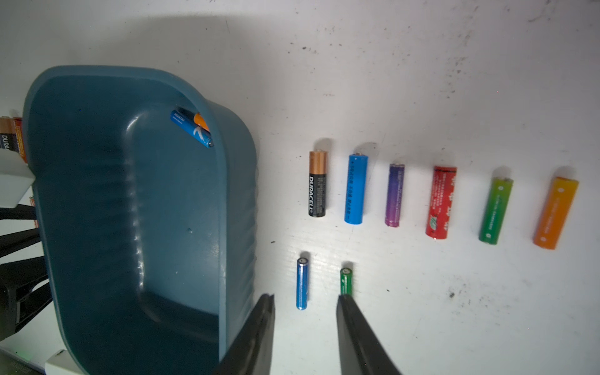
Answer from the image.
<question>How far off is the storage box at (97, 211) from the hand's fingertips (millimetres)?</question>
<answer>216 millimetres</answer>
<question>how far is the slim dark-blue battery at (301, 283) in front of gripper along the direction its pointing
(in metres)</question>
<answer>0.067 metres</answer>
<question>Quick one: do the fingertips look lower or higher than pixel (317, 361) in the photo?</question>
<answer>Higher</answer>
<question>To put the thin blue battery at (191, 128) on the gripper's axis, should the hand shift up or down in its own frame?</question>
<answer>Up</answer>
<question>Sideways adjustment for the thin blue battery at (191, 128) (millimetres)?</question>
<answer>Left by 92 millimetres</answer>
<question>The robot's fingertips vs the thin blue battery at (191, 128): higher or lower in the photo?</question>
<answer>Lower</answer>
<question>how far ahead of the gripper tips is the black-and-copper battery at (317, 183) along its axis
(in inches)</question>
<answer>3.2 inches</answer>
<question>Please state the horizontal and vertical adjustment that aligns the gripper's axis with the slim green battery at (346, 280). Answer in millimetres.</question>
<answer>Right by 37 millimetres, down by 54 millimetres</answer>
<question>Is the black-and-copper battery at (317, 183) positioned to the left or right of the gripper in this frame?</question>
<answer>Right</answer>
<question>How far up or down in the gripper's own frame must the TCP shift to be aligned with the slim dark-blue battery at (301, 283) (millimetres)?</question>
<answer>Down by 64 millimetres</answer>
